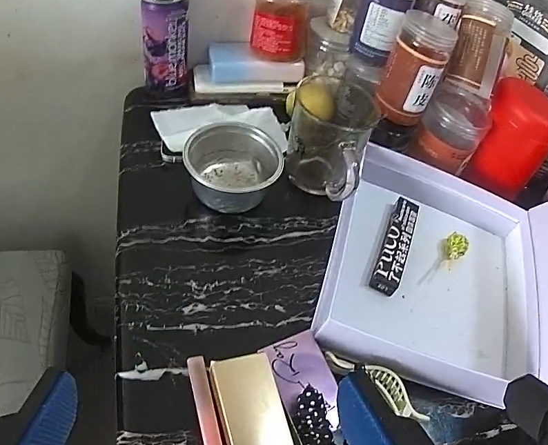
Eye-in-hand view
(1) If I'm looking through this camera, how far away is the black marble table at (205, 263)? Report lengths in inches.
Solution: Maybe 15.6 inches.
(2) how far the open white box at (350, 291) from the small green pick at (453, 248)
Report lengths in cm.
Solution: roughly 13.5 centimetres
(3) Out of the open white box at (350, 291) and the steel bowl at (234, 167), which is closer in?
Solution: Closer: the open white box
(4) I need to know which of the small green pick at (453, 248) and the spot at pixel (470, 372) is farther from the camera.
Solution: The small green pick at (453, 248), I'd say.
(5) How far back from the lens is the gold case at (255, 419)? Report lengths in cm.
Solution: Looks like 28.3 centimetres.
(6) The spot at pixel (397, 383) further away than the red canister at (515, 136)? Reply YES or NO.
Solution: NO
